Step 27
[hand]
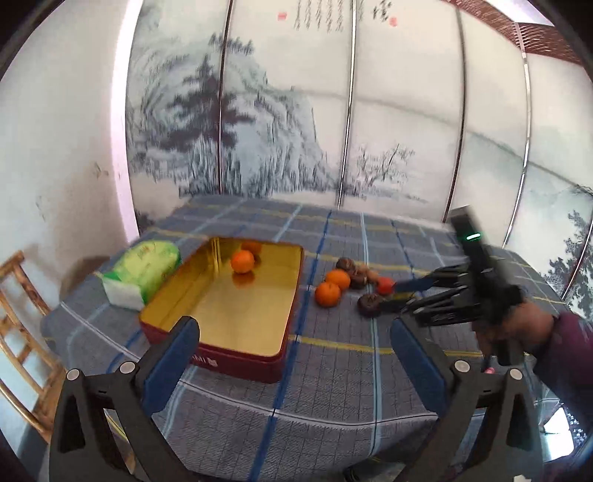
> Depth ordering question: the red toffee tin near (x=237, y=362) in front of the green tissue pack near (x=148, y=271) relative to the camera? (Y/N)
Y
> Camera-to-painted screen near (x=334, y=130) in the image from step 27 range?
0.779 m
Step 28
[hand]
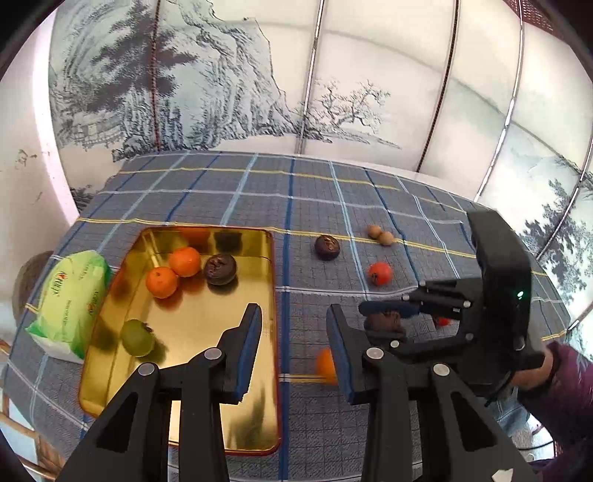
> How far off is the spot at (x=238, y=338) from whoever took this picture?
0.085 m
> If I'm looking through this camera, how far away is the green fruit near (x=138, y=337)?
0.171 m
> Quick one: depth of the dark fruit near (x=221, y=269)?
0.256 m
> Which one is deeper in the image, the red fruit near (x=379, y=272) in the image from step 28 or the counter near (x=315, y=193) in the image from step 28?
the counter
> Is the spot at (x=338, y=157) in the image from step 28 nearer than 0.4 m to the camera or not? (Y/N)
N
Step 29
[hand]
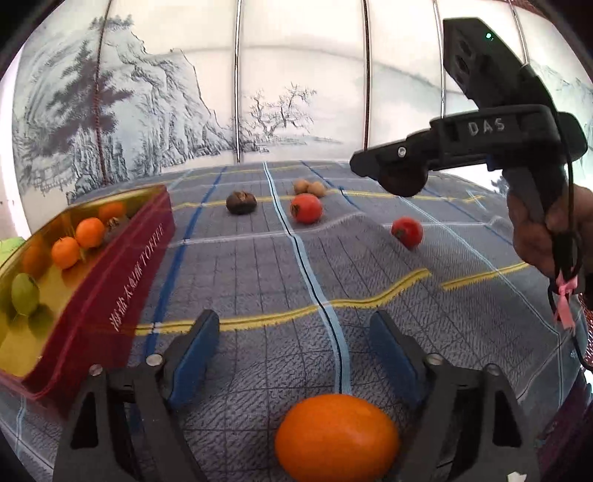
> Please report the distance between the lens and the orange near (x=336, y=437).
0.053 m
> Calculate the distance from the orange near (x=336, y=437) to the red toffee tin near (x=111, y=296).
0.124 m
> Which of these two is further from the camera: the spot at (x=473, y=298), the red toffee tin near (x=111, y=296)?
the spot at (x=473, y=298)
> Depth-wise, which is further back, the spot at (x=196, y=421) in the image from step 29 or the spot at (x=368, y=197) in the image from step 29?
the spot at (x=368, y=197) in the image from step 29
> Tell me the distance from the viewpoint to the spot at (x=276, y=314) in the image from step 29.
0.138 m
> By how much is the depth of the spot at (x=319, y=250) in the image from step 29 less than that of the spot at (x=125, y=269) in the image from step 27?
0.067 m
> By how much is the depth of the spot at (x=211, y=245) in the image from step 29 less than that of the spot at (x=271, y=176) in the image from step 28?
0.292 m
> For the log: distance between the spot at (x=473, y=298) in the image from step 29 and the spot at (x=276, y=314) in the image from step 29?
0.156 m
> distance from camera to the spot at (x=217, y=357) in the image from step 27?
0.205 m
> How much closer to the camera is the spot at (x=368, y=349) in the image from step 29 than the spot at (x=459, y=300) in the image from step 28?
0.054 m
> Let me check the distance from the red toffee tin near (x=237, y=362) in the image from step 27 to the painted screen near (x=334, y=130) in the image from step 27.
0.839 m
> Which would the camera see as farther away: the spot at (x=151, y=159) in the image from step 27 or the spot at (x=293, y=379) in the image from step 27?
the spot at (x=151, y=159) in the image from step 27
